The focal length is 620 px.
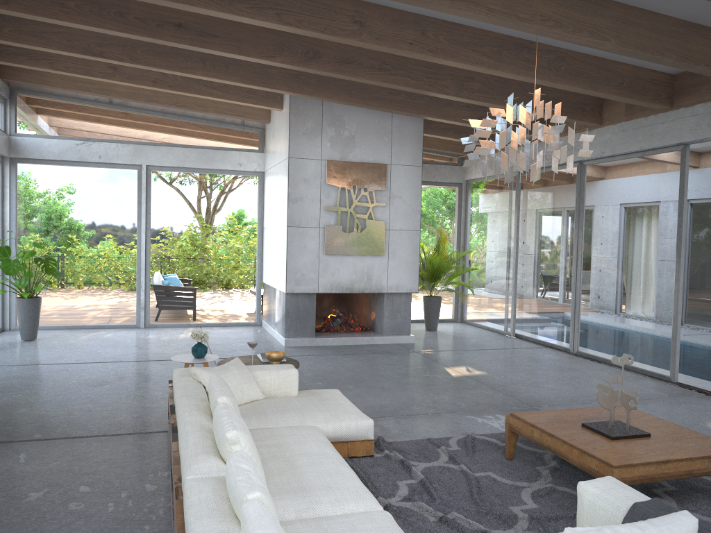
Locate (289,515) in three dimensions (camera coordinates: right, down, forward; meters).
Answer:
(-0.30, 1.15, 2.85)

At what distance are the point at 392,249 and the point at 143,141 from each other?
4499 millimetres

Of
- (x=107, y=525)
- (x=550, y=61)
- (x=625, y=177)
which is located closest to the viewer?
(x=107, y=525)

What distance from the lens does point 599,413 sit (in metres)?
4.46

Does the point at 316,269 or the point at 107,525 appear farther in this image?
the point at 316,269

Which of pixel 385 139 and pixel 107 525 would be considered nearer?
pixel 107 525

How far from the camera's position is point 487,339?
32.7ft

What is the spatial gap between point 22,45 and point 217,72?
86.8 inches

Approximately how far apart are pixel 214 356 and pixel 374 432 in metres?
1.50

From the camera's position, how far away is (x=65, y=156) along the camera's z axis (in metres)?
9.69

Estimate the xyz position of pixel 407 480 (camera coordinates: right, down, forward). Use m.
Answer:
(0.34, 1.39, 3.99)

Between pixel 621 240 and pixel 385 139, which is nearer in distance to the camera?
pixel 621 240

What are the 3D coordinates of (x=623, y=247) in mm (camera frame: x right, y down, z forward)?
(3445, -245, 7904)

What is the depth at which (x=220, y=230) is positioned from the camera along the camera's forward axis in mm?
10529

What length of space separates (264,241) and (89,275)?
2.87 metres

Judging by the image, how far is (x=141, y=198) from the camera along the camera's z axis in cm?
1007

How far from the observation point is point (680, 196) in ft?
23.1

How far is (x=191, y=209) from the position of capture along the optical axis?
1037cm

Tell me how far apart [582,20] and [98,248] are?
7.93 meters

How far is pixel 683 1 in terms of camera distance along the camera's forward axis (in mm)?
5157

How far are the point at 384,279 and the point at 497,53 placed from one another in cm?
389

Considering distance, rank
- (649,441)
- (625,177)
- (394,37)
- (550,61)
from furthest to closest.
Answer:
(625,177) > (550,61) > (394,37) > (649,441)

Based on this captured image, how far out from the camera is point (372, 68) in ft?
23.3
